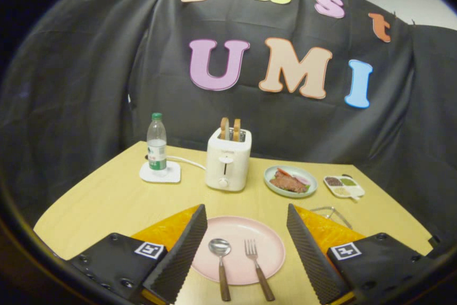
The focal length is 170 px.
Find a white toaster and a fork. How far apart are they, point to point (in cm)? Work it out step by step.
White toaster: pixel (227, 151), depth ≈ 46.6 cm
Fork: pixel (251, 249), depth ≈ 29.9 cm
Difference in the image plane ≈ 24.0 cm
Depth difference = 46.6 − 29.9 = 16.7 cm
Distance = √(difference in the image plane² + depth difference²) = √(24.0² + 16.7²) = 29.2 cm
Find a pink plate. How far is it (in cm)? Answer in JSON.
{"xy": [235, 228], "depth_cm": 35.3}
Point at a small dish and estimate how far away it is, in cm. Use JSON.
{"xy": [303, 172], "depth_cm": 68.0}
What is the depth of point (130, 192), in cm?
38.8
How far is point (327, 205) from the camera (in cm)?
50.4
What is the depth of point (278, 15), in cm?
70.1
